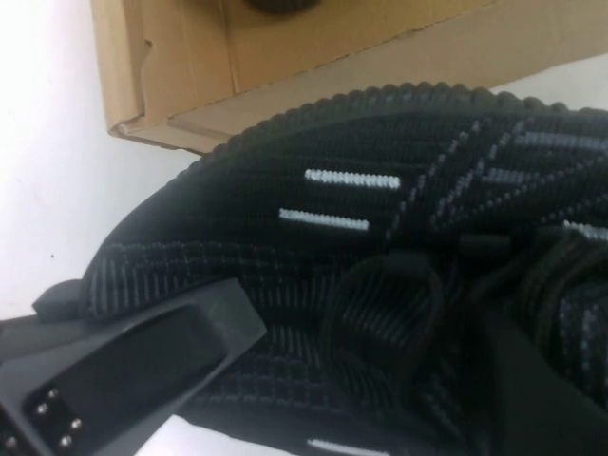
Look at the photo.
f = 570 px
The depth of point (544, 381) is 8 centimetres.
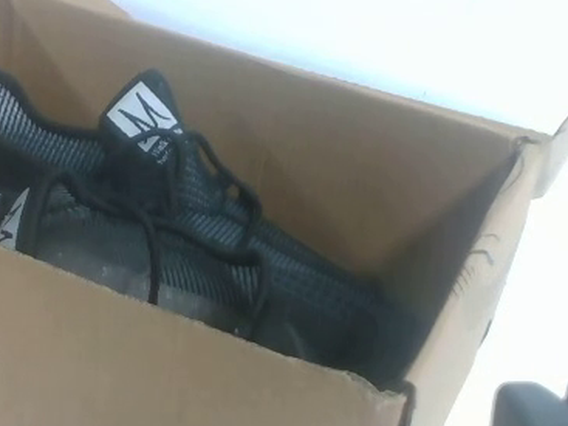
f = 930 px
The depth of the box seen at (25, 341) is 33 centimetres.
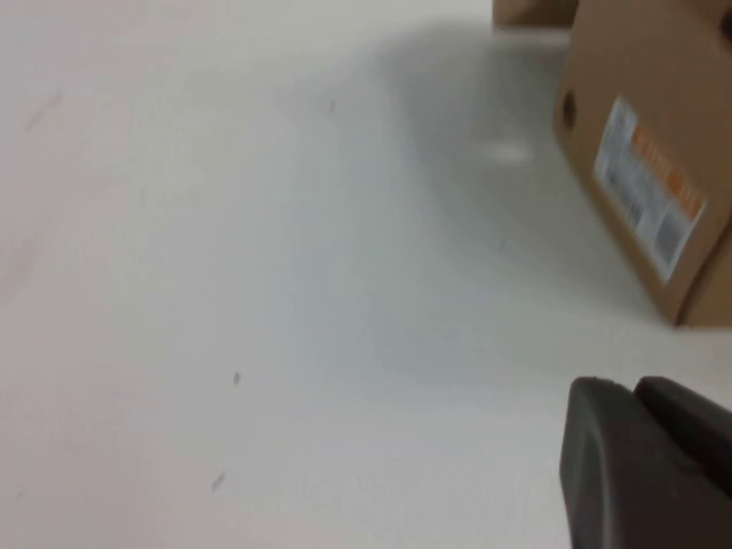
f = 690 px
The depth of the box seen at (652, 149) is 34 centimetres.
